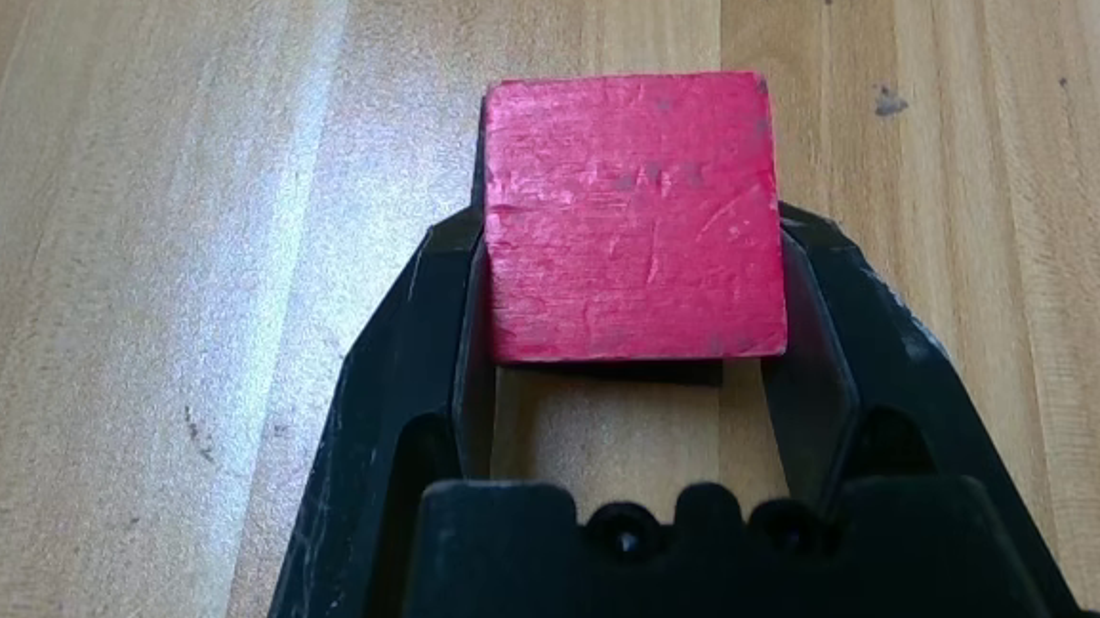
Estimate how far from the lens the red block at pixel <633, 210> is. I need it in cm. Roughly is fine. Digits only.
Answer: 11
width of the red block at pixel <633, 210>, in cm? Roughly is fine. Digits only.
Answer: 4
